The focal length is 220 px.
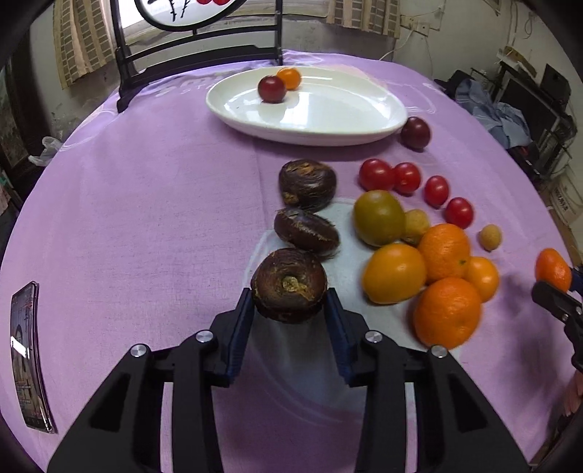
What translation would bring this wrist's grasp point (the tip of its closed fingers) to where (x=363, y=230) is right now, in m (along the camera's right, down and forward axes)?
(0.050, -0.040, 0.011)

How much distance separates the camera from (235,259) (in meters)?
0.147

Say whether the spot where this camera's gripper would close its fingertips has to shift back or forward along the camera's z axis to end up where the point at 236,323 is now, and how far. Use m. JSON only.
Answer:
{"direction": "back", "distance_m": 0.041}

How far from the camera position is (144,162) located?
202mm

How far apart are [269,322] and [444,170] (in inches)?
10.11

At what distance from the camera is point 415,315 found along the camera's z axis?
11.1 cm

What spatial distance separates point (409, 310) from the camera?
0.128 meters

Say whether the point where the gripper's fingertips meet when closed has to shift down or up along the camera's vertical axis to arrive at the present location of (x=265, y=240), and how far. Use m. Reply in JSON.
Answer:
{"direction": "up", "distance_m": 0.034}

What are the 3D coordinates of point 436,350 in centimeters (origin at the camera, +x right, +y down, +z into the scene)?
(5.6, 4.2, 6.4)

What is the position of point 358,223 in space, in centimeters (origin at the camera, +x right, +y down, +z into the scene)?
(4.7, -1.1, 14.3)

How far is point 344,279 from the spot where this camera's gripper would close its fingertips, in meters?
0.040

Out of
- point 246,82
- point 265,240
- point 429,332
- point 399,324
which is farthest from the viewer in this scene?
point 246,82

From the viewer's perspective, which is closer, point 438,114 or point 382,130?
point 382,130

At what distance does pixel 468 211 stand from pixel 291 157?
0.565 ft

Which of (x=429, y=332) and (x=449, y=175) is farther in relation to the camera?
(x=449, y=175)

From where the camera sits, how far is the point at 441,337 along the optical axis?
0.092 metres

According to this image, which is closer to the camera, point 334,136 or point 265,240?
point 265,240

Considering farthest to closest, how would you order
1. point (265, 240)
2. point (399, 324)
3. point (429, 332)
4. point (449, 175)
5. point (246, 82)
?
point (246, 82) → point (449, 175) → point (265, 240) → point (399, 324) → point (429, 332)

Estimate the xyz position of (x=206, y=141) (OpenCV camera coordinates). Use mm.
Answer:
(-89, -107, 217)

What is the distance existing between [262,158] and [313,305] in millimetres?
147

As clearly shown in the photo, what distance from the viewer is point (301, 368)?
0.111 meters

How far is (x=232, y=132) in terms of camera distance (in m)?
0.225

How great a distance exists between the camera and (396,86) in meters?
0.339

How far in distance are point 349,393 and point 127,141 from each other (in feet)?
1.178

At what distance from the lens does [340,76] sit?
0.974ft

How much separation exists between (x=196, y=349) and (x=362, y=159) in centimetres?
21.3

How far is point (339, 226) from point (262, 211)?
5.9 cm
